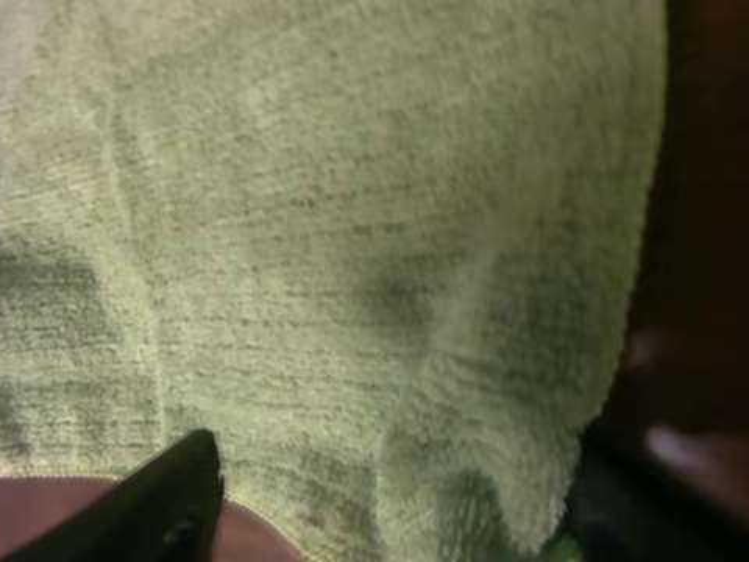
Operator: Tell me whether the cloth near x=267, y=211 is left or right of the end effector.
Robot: left
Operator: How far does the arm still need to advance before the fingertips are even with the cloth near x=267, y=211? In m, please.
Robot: 0.050 m
